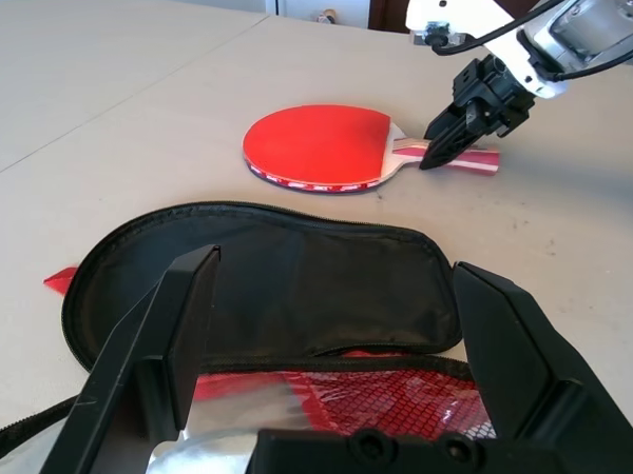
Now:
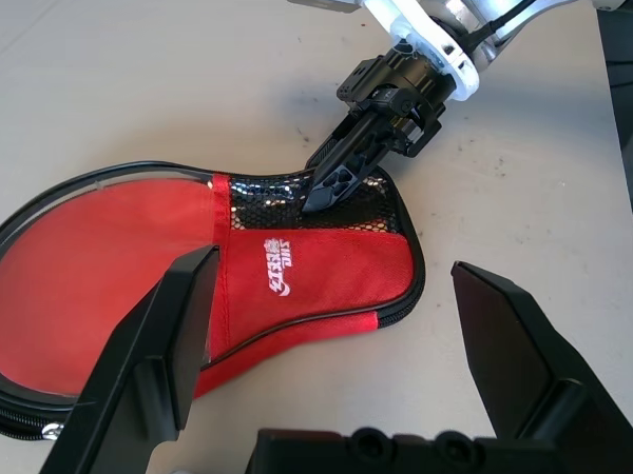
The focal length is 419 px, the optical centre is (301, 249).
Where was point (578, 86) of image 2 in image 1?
[630, 190]
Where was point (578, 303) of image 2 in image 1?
[617, 376]
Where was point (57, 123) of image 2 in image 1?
[167, 153]
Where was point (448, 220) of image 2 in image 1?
hidden
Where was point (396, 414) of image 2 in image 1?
hidden
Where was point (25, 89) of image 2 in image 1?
[146, 124]
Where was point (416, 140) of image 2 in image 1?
moved
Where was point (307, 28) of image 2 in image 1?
[388, 110]
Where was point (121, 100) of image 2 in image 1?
[223, 143]
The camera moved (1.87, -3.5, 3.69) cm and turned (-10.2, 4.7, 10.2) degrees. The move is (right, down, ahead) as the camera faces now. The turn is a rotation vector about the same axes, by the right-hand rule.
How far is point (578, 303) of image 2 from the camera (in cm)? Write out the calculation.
Match in image 1: (617, 376)
Lens distortion: small
With the camera's turn undone = (617, 376) rotated by (10.2, -4.7, -10.2) degrees = (569, 244)
Shift in y = 244 − 303 = -59 px
Pixels from centre = 244 − 249 = -5 px
Depth = (focal length × move down − pixels from centre × move ahead) ÷ shift = (419 × (-3.5) − (-5) × 3.69) ÷ (-59) = (-1466.5 − (-18.45)) ÷ (-59) = -1448.05 ÷ (-59) = 24.5 cm
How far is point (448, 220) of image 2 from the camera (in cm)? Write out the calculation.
Match in image 1: hidden, so can't triangulate
Depth by eye ≈ 28.5 cm
